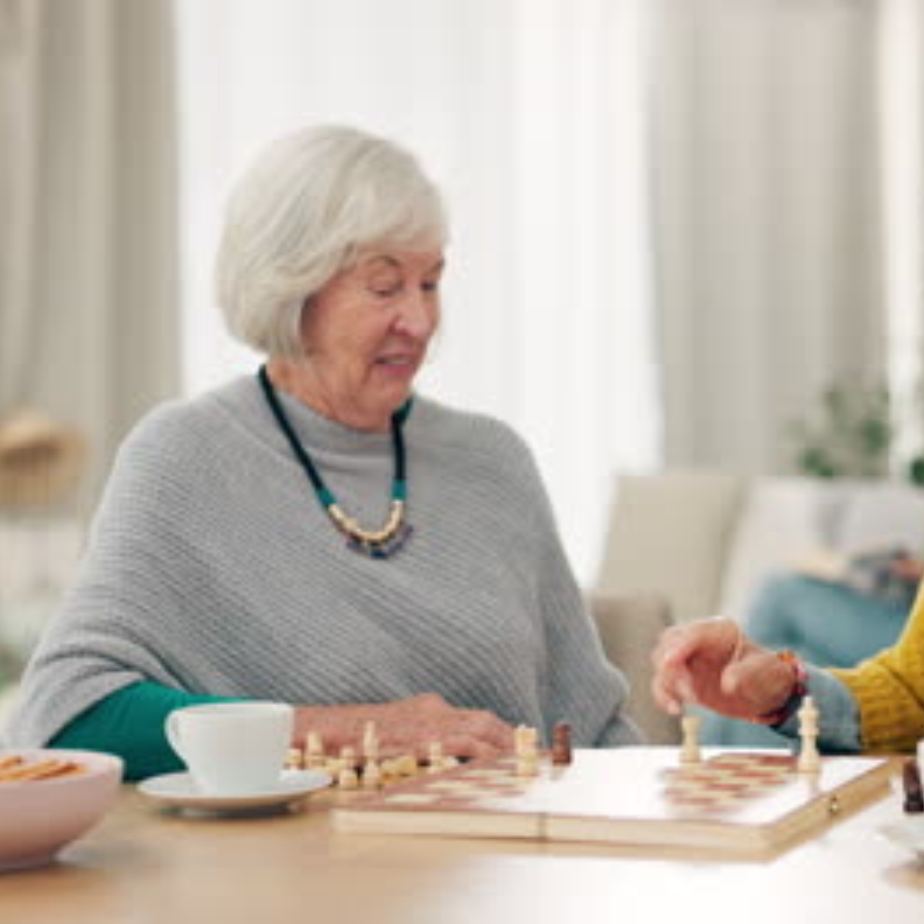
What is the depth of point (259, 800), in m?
2.34
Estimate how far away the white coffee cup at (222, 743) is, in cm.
234.0
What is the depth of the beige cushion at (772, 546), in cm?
748.2
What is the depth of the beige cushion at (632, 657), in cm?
331.3
